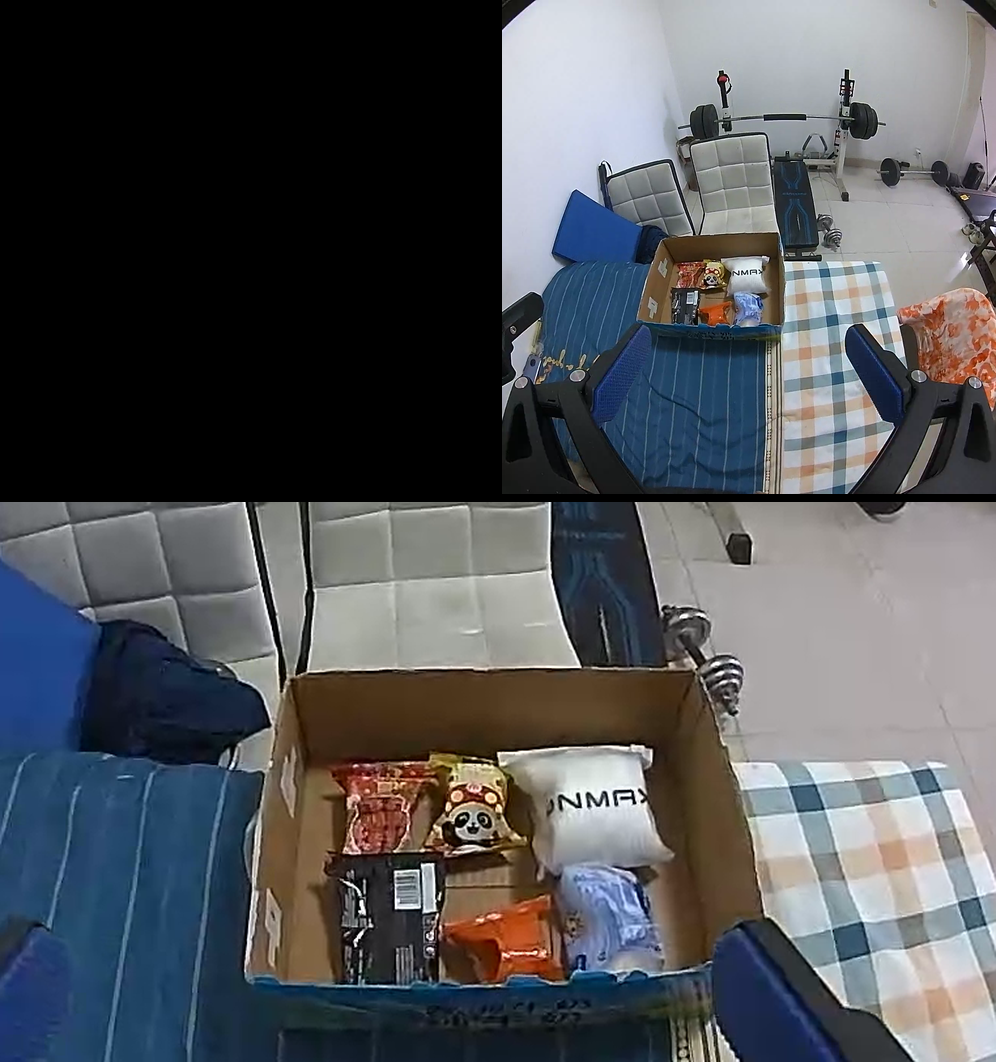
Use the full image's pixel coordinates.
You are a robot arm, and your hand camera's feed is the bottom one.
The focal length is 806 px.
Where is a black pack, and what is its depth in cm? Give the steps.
Pixel: (390, 917)
Edges: (336, 918), (441, 918)
Size in the image = 441 − 336 = 105 px
Physical size ≈ 7.6 cm
Distance from the camera = focal length × physical size / size in the image = 806 × 7.6 / 105 = 58.3 cm
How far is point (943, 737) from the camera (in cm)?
155.2
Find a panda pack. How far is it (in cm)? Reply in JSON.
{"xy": [475, 808], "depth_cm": 61.9}
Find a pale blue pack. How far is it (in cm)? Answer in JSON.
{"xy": [608, 913], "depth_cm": 54.3}
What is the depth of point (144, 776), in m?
0.69
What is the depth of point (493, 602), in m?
1.28
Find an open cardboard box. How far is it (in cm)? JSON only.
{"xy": [721, 808], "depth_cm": 55.2}
